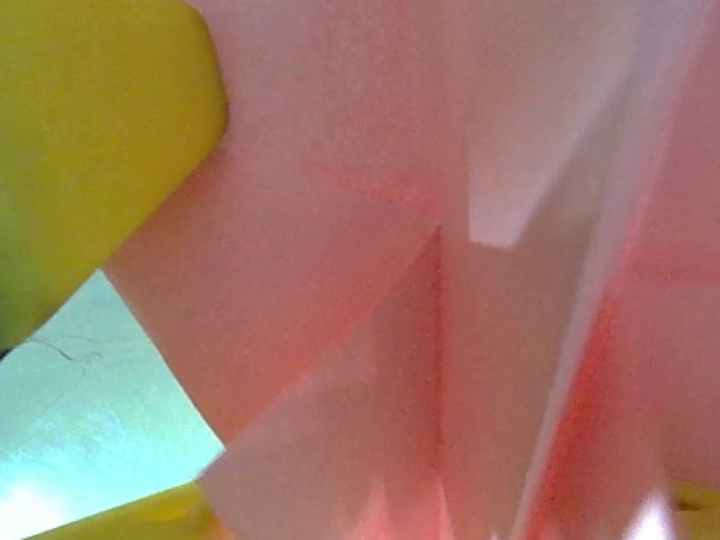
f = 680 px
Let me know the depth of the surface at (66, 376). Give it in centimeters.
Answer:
15.7 centimetres
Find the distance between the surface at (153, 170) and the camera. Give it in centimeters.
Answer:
7.1 centimetres
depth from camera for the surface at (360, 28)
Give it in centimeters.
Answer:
8.1 centimetres
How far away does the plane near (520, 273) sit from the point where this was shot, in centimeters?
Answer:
7.8 centimetres
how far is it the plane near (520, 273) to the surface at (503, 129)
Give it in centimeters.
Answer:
1.7 centimetres
